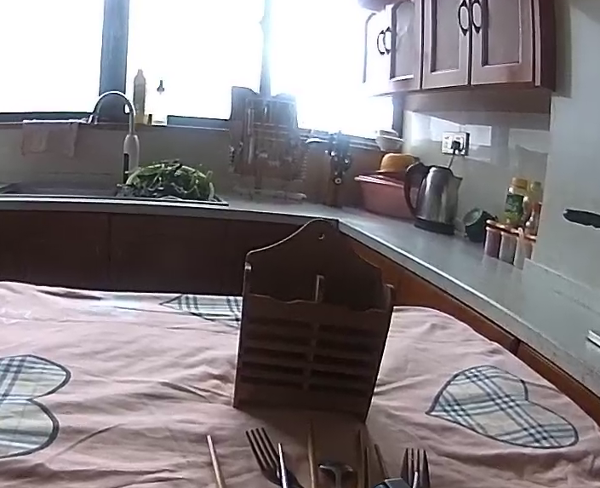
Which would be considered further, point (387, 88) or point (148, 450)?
point (387, 88)

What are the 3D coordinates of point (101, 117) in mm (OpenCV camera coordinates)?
(-757, -523, 1957)

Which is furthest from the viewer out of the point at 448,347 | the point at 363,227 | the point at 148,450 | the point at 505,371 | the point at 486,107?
the point at 486,107

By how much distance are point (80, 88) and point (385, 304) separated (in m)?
2.027

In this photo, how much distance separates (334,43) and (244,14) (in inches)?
16.84

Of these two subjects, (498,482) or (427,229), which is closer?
(498,482)

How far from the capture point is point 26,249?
1439 mm

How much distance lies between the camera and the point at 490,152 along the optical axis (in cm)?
181.2

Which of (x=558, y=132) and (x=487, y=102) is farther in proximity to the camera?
(x=487, y=102)

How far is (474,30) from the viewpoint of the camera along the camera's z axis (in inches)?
55.26

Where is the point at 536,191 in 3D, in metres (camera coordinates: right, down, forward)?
(0.739, -0.183, 1.504)

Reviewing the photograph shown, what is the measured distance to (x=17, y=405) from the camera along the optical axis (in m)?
0.408

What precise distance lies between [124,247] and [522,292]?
3.668 ft

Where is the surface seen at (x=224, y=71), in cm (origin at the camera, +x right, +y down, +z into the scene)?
(-29.8, -77.6, 225.8)

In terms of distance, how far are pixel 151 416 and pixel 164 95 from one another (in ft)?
6.118

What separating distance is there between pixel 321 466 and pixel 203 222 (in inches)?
48.65

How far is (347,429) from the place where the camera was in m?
0.495

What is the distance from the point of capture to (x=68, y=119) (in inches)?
75.91

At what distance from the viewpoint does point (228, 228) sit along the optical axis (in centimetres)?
160.4

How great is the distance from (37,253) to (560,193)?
4.797 ft

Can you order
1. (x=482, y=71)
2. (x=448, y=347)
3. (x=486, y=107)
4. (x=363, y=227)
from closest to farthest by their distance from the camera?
(x=448, y=347), (x=482, y=71), (x=363, y=227), (x=486, y=107)

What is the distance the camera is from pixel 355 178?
7.041ft

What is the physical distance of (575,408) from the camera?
61.5 cm
